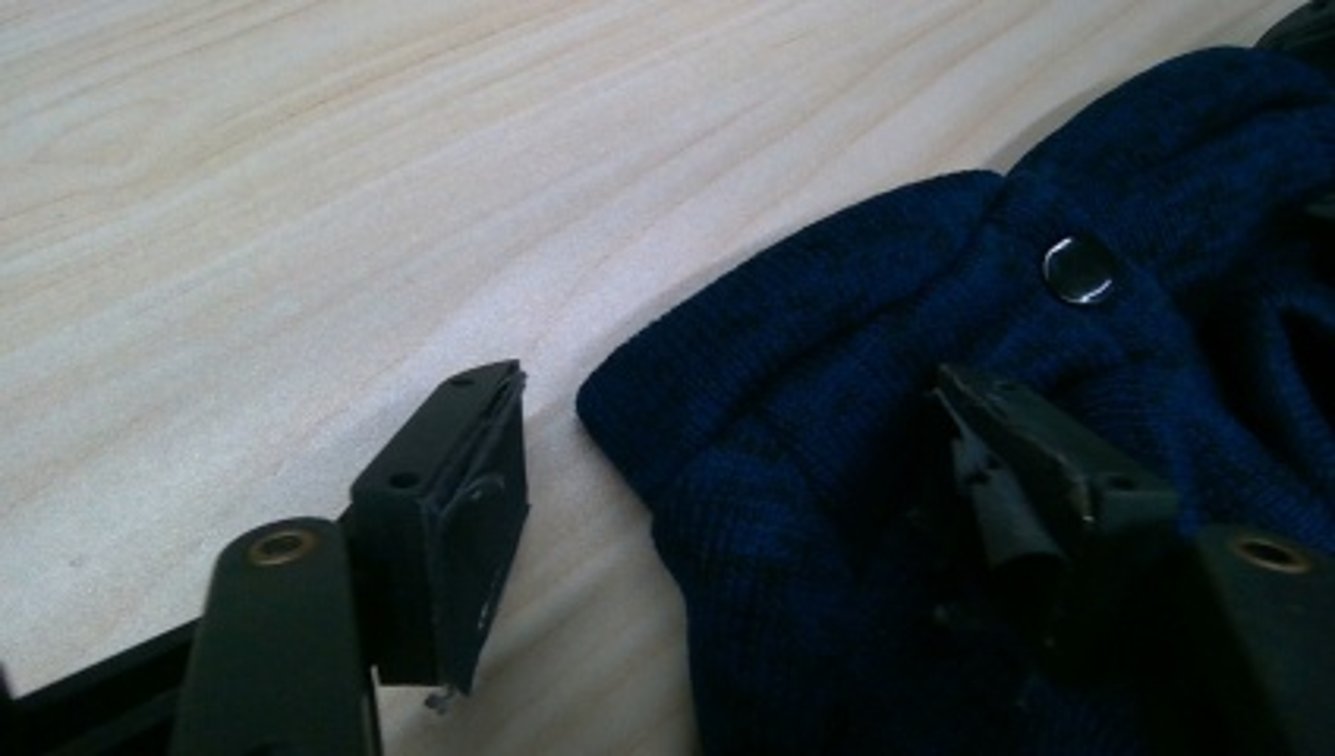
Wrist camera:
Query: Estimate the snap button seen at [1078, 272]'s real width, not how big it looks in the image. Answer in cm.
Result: 1.1 cm
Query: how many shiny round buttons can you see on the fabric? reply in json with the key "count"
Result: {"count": 1}
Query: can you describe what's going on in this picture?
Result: a dark two-fingered gripper is open over a crumpled piece of navy blue knit fabric. the fabric has a shiny round fastener on it and lies on a pale wood-grain surface. one finger is over the bare surface and the other is over the fabric.
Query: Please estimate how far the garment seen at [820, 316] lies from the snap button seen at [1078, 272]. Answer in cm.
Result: 4.2 cm
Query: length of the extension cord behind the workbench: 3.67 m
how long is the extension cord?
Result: the extension cord is 3.67 m long.
